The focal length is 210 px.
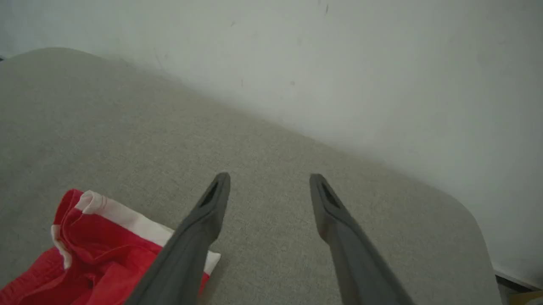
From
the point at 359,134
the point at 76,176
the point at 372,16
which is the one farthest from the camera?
the point at 359,134

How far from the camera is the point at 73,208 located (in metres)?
0.184

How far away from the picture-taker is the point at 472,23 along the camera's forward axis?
0.293 metres

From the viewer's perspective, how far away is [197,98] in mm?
428

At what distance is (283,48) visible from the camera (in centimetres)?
43.4

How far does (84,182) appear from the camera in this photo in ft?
0.865

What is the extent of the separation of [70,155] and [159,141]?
0.117 meters

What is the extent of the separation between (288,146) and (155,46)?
0.485 m

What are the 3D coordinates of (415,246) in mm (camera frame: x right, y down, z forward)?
(210, 136, 296)

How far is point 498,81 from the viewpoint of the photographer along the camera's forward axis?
32.6 centimetres

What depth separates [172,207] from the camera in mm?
263

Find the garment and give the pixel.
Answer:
(88, 253)

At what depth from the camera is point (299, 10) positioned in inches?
14.72

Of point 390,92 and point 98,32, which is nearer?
point 390,92

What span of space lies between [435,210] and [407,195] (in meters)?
0.051

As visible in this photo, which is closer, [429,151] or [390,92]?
[390,92]

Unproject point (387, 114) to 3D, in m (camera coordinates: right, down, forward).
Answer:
(0.253, -0.081, 0.447)

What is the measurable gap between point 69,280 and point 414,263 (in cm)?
38.7
